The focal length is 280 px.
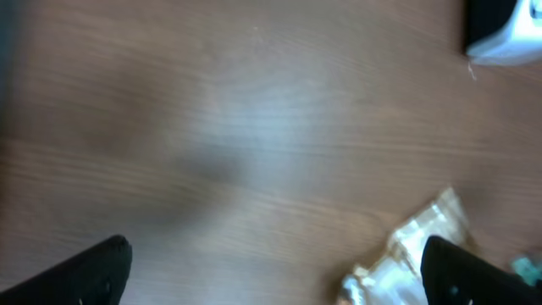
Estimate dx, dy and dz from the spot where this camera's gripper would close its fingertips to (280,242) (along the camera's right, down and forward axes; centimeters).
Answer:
(1.0, 6.0, 19.3)

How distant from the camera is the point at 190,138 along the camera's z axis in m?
0.254

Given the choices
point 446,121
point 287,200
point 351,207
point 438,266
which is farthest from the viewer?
point 446,121

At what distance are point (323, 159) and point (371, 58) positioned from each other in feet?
0.403

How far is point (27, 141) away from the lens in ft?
0.720

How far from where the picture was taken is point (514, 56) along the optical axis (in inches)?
13.04

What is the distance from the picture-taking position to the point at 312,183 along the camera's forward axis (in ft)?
0.959

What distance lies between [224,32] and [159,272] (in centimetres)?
23.2

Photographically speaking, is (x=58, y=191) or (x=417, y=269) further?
(x=58, y=191)

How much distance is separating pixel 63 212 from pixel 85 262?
20.3 cm

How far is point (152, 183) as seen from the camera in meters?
0.249

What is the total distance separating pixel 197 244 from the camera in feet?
0.869

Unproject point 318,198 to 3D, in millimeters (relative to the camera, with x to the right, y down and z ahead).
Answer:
(50, 49, 296)

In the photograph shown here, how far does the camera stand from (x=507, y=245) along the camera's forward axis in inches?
15.08

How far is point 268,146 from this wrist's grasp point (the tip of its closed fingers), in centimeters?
18.5

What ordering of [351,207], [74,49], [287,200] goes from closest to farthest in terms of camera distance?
1. [74,49]
2. [287,200]
3. [351,207]

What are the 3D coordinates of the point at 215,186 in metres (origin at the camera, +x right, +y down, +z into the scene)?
(-0.054, 0.032, 0.265)

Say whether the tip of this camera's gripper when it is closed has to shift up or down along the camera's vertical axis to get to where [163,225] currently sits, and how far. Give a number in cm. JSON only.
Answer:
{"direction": "down", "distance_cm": 3.4}

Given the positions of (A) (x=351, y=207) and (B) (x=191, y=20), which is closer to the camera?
(B) (x=191, y=20)

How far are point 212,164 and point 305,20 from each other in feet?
0.559

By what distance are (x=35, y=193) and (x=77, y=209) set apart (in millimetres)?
33

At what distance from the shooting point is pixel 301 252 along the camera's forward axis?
0.296 metres

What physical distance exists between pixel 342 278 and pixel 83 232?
26.7 cm

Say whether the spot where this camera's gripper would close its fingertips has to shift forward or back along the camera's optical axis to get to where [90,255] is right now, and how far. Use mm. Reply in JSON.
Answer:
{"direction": "back", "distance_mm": 19}

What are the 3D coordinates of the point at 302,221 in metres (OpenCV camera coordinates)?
(0.033, 0.073, 0.293)

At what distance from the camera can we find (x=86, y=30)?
0.224 meters
